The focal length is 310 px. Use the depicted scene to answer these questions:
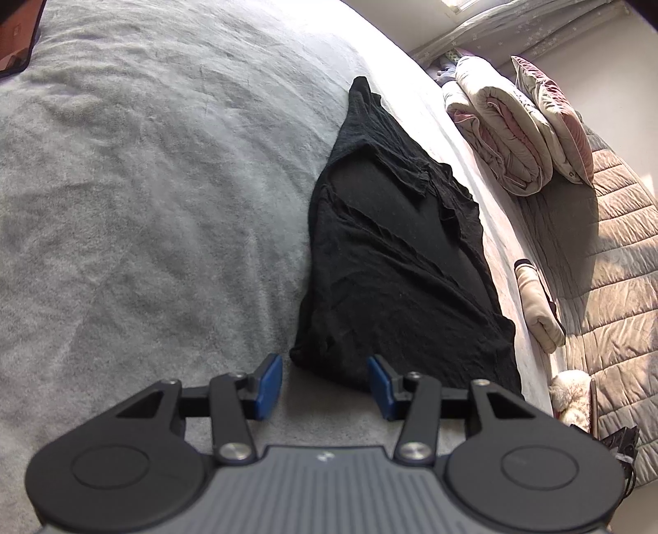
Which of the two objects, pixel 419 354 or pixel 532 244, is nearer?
pixel 419 354

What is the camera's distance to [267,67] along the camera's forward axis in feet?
0.866

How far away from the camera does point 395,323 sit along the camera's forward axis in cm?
22.5

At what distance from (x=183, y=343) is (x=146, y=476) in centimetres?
8.6

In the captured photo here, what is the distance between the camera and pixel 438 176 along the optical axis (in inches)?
17.35

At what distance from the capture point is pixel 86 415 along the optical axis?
8.5 centimetres

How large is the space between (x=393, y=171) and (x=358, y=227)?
137 mm

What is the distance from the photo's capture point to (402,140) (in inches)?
15.85

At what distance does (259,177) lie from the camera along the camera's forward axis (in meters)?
0.195

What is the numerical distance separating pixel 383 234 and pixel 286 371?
0.496 feet

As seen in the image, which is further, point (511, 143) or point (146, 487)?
point (511, 143)

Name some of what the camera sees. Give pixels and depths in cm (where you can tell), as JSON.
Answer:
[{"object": "black garment", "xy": [391, 268], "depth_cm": 25.0}, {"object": "quilted headboard", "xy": [617, 268]}, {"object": "grey bed cover", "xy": [143, 205], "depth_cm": 13.2}, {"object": "white plush toy", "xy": [572, 394], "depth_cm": 53.3}]

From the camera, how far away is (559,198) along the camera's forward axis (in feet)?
3.187

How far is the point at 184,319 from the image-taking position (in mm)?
131

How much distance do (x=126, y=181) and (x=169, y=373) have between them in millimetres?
100

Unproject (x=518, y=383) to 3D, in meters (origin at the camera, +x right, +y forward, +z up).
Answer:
(0.271, 0.353, -0.132)

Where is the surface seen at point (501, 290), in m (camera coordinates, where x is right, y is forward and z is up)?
(0.315, 0.482, -0.002)
